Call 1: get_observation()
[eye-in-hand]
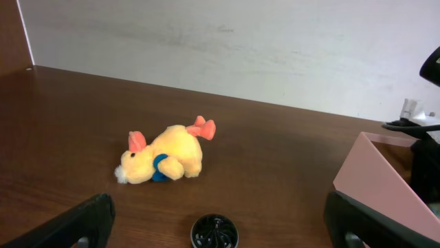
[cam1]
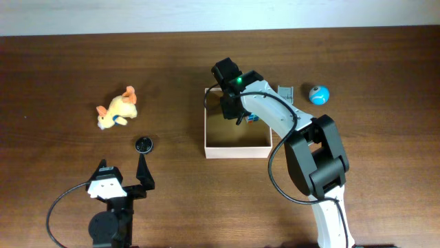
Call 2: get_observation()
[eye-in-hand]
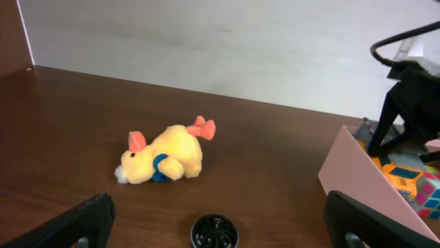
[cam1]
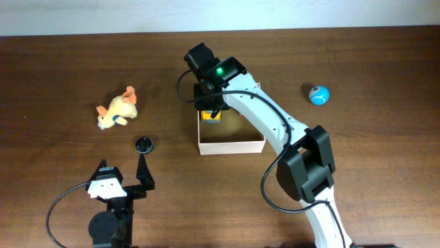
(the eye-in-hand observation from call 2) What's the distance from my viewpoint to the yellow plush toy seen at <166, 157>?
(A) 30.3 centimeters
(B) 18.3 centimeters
A
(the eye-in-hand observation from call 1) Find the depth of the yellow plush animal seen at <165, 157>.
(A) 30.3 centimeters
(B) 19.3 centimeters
A
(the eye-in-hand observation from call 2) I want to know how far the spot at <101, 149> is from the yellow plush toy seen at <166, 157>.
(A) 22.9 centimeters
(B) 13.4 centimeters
B
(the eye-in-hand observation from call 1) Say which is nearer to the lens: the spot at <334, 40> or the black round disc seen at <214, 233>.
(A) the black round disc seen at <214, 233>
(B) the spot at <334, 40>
A
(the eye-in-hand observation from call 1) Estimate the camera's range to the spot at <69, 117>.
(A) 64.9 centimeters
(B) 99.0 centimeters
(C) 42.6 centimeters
C
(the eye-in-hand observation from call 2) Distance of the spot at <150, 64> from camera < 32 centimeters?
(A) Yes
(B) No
B
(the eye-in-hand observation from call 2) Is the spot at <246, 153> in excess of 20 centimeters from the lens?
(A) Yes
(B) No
A
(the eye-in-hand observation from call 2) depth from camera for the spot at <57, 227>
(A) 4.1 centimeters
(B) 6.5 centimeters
B
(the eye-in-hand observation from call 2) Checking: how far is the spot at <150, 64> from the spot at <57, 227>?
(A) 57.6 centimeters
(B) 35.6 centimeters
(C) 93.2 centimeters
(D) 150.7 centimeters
A
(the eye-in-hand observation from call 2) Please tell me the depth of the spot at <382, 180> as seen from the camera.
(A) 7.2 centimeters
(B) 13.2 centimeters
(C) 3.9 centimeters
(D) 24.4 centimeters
D
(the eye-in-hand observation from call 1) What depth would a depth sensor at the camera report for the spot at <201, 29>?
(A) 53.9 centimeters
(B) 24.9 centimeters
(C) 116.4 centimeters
A
